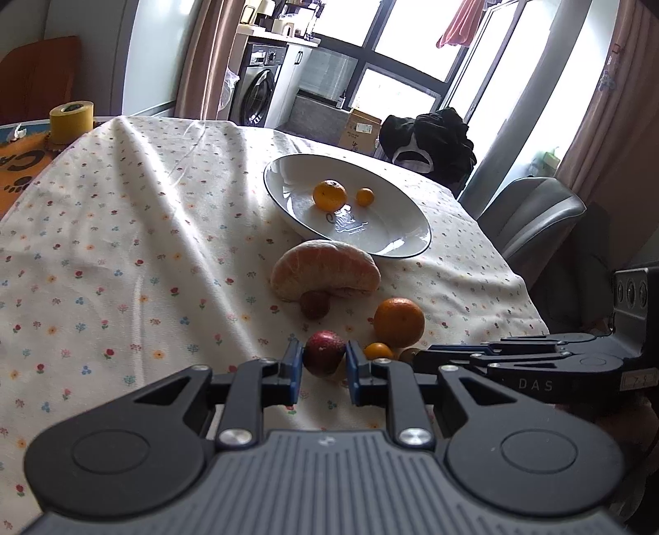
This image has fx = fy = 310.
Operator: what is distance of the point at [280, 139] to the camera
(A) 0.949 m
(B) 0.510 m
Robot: B
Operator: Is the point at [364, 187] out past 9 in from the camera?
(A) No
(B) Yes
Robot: B
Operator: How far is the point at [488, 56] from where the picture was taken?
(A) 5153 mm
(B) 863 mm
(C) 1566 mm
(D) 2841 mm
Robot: C
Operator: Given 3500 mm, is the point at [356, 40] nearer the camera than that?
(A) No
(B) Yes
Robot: B
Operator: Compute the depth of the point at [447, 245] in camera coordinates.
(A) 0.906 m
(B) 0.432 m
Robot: B
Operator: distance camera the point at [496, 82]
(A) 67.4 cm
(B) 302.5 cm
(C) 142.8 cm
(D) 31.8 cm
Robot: C
